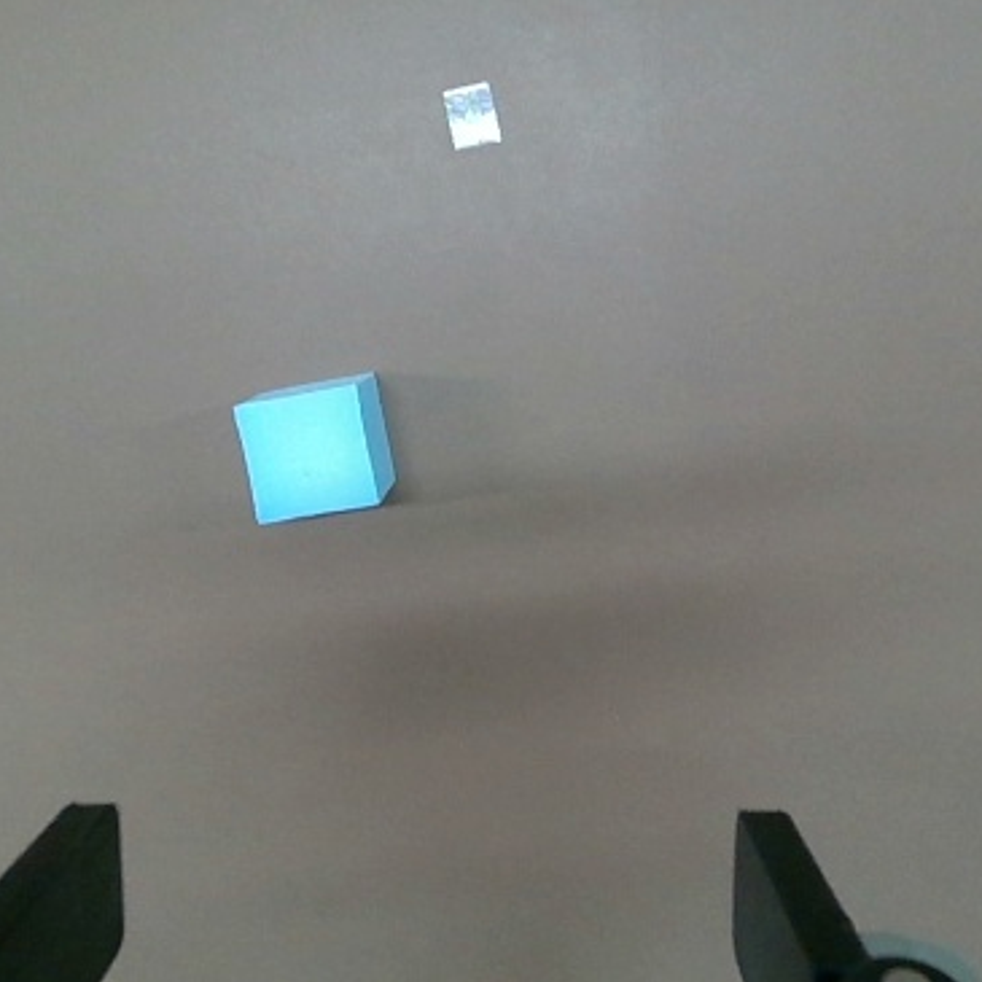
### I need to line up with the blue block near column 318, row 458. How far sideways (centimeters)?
left 7.5 cm

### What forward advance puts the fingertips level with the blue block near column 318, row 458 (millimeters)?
334 mm

